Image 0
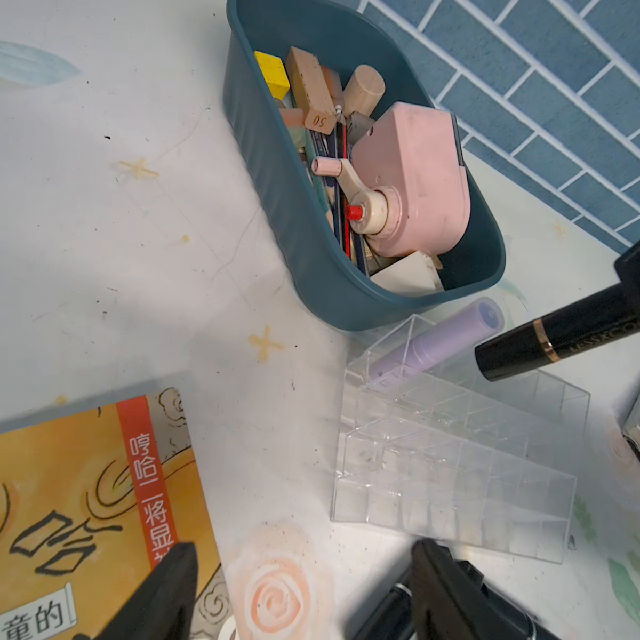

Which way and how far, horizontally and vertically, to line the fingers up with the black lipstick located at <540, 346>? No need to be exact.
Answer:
Right: 85mm; up: 29mm
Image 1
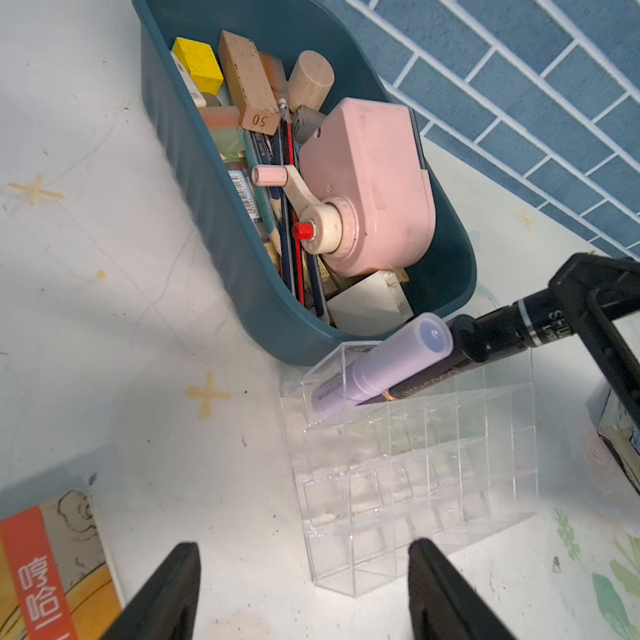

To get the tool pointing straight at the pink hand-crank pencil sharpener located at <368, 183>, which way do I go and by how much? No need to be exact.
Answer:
Right: 35mm; up: 72mm
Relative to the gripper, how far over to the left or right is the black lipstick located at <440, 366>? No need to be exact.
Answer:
Right: 57mm
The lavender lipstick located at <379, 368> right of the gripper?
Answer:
Yes
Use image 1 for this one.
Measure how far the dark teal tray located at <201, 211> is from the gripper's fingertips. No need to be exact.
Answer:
171mm
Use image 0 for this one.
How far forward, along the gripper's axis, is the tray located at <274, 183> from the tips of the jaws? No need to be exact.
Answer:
184mm
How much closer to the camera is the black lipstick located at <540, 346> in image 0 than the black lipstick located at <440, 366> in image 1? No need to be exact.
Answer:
22mm
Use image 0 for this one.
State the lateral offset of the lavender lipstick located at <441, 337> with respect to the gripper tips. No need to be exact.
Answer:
Right: 66mm
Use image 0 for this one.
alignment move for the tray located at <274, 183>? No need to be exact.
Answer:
Left: 18mm; up: 69mm
